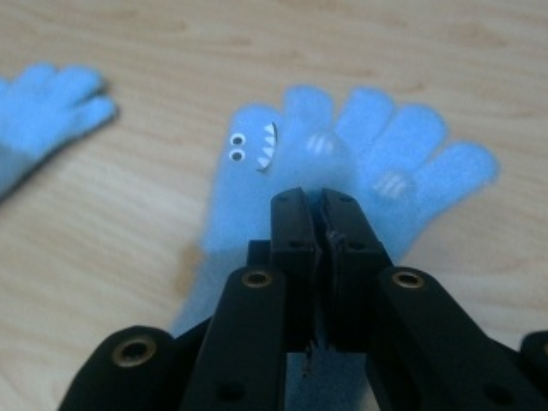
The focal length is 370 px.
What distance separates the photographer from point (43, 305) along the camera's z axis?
0.544ft

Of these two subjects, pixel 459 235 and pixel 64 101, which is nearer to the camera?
pixel 459 235

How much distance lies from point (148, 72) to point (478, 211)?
0.694 ft

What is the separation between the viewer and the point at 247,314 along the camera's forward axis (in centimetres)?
6.5

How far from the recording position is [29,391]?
149 mm

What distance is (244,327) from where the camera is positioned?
0.061 meters

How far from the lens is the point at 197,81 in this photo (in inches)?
9.27

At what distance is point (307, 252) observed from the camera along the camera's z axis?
82 millimetres

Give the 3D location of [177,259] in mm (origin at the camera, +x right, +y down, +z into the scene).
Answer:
(-46, 26, 176)

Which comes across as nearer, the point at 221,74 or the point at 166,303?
the point at 166,303

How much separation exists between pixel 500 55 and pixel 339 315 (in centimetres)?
24.9

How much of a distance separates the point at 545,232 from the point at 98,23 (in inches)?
12.15

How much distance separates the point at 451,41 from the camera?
25.4cm

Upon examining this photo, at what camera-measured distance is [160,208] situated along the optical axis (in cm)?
19.0

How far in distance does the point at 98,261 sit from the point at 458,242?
0.173 m

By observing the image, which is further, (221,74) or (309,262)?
(221,74)

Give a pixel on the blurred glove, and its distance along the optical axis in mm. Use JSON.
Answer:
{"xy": [5, 154], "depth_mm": 192}

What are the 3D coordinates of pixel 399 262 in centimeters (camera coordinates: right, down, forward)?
(5.9, 2.7, 17.5)
